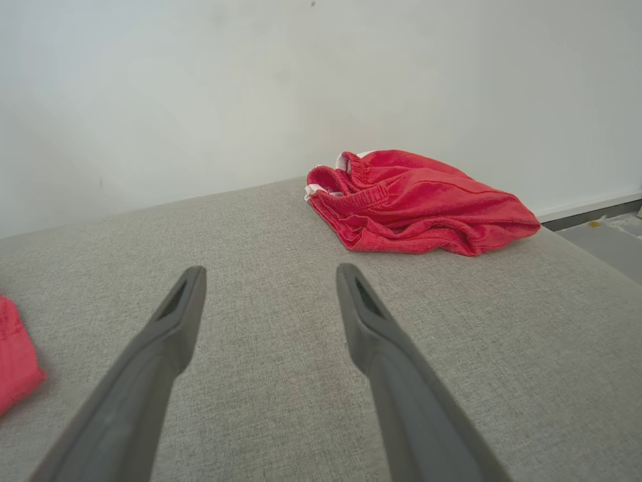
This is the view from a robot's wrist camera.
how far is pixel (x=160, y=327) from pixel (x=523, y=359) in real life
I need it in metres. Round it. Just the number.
0.20
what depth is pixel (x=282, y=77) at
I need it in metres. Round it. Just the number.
0.53
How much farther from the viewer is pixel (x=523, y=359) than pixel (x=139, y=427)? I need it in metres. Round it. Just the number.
0.14
